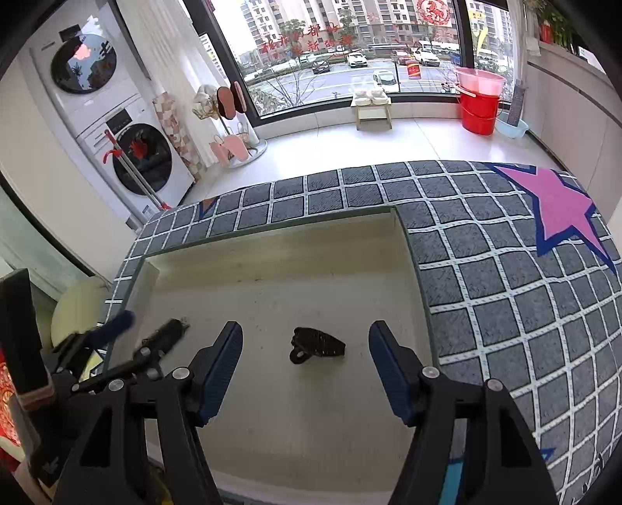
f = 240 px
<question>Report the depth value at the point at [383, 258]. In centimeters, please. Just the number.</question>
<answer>19.1</answer>
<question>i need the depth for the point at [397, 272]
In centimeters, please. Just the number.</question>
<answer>18.1</answer>
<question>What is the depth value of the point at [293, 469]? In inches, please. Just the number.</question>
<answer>4.6</answer>
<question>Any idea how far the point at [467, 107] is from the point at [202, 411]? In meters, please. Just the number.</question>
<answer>1.844</answer>
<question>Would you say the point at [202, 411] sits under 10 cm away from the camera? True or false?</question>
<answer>true</answer>
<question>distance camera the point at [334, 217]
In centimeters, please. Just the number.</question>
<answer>19.4</answer>
